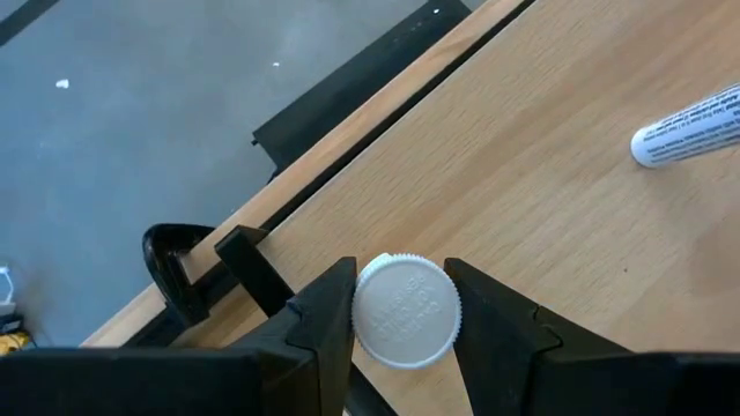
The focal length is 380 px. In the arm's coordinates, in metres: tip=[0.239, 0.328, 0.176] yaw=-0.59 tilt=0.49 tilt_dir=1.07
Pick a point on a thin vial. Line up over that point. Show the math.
Thin vial: pixel (688, 127)
Going straight down, the gripper lands at: (407, 276)
Offset right in the image: about 0.094 m
Offset up in the image: about 0.048 m
Image right, in the arm's axes = (cos(yaw), sin(yaw)) = (cos(-0.59), sin(-0.59)) = (0.831, -0.556)
Image up, in the arm's axes = (-sin(yaw), cos(yaw)) = (0.556, 0.831)
Move = offset right * image right + offset up * image up = 0.094 * (0.831, -0.556) + 0.048 * (0.556, 0.831) = (0.105, -0.012) m
Target = tip + move = (0.239, 0.328) + (0.105, -0.012) = (0.344, 0.316) m
Length of the move = sqrt(0.105^2 + (-0.012)^2) = 0.106 m
Lined up before moving (within 0.02 m)? 0.106 >= 0.02, so no
